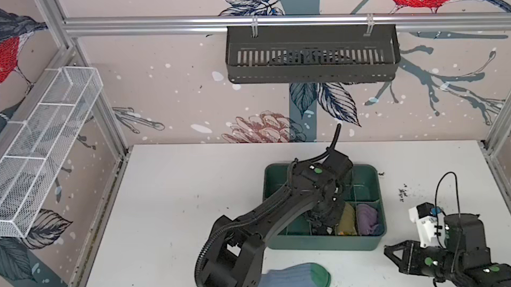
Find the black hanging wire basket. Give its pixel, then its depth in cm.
(271, 57), 107.3 cm
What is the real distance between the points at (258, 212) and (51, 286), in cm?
59.6
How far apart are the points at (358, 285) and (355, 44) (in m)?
0.594
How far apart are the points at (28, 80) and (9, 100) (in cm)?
7.8
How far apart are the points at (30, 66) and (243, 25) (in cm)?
48.6
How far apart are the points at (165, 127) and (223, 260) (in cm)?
70.6
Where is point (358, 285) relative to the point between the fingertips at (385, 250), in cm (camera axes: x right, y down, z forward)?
-4.7, 9.7, 7.4
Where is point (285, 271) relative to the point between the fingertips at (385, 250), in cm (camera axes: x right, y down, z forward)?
-22.0, 6.6, 9.1
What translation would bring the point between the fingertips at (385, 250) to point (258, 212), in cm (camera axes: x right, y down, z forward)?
-26.6, -10.1, -19.8
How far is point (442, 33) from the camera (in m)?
0.997
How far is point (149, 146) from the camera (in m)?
1.250
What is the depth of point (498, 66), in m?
1.058
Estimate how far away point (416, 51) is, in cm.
103.1
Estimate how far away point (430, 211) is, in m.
0.786
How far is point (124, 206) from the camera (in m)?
1.093
